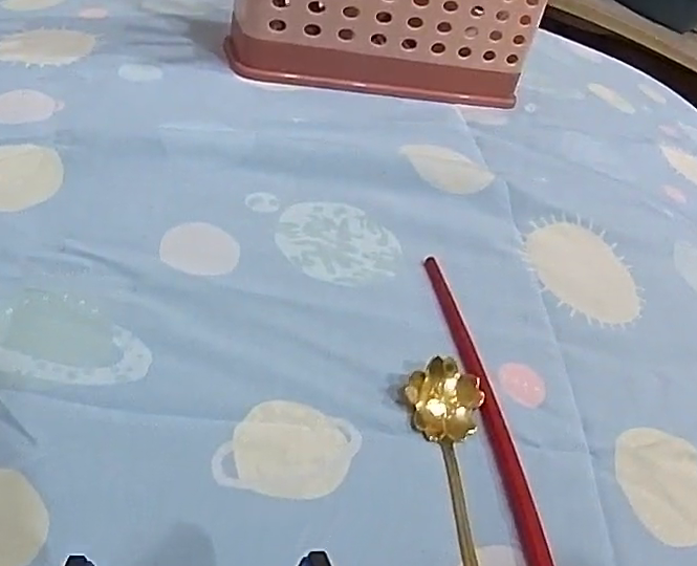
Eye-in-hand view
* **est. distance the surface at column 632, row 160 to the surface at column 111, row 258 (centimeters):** 34.6
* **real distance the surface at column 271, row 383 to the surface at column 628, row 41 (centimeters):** 69.1
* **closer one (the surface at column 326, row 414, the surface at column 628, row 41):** surface at column 326, row 414
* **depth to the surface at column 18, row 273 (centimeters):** 20.3
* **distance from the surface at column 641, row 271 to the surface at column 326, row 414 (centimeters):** 19.9
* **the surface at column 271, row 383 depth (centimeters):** 19.8
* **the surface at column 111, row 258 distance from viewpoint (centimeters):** 21.9
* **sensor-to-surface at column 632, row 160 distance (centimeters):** 40.7
